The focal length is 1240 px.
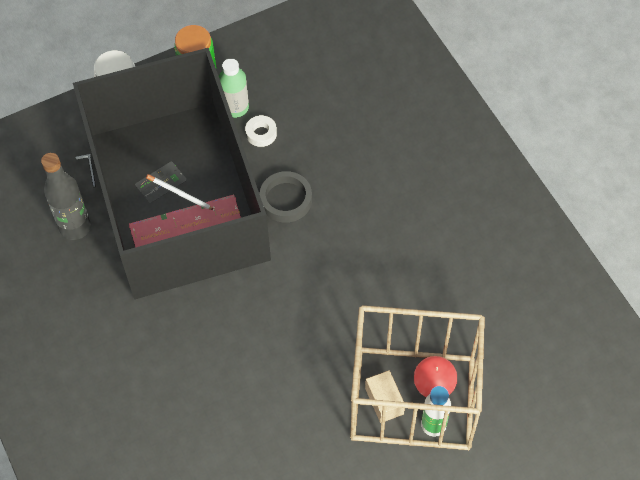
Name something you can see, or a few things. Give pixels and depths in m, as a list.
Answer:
- box [384, 391]: 2.126 m
- bottle [234, 87]: 2.374 m

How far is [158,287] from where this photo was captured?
225.6cm

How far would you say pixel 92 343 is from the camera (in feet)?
7.304

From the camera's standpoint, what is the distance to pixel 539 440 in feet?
6.983

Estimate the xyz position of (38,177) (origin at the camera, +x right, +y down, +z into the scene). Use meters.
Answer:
(-0.542, -0.120, 2.396)

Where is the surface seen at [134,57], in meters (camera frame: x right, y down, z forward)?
(-0.545, -0.536, 3.655)

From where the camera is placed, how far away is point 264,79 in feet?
8.207

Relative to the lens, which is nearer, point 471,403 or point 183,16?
point 471,403

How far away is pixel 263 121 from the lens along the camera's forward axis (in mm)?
2430

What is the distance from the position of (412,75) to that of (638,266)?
3.647 feet

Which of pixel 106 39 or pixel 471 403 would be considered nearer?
pixel 471 403

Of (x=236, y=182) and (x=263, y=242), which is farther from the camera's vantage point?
(x=236, y=182)

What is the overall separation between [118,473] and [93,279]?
1.236ft

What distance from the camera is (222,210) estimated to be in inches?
88.92

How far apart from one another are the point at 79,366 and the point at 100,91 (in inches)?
20.36

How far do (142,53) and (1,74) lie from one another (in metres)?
0.413

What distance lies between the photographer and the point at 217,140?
242.9cm

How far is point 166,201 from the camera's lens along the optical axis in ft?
7.754
